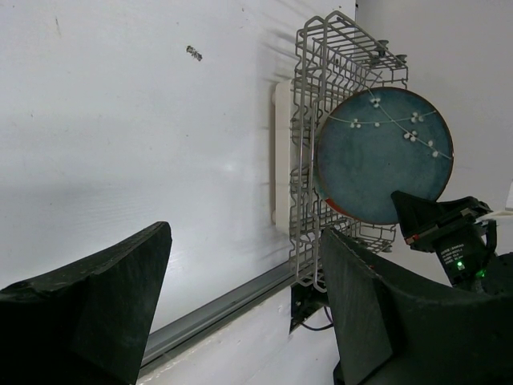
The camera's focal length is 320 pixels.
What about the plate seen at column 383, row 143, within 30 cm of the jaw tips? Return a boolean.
False

